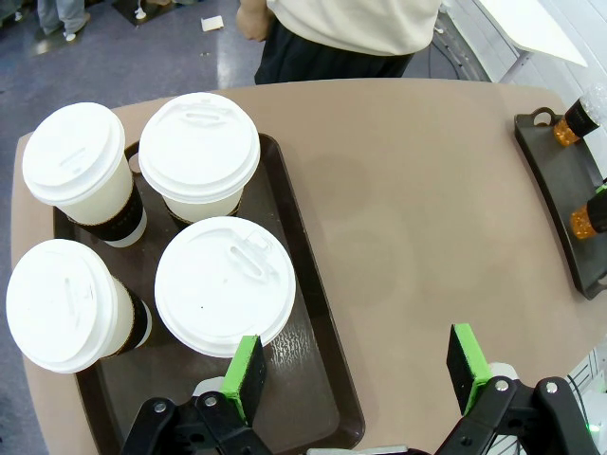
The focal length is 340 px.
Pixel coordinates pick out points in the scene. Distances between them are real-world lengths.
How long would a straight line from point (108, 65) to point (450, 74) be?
187.5 cm
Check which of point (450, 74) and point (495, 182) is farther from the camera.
Point (450, 74)
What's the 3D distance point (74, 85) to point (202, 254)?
168.1 cm
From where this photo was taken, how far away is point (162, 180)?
22.8 cm
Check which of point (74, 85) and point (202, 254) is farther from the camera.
Point (74, 85)
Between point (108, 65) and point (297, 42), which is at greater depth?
Point (108, 65)
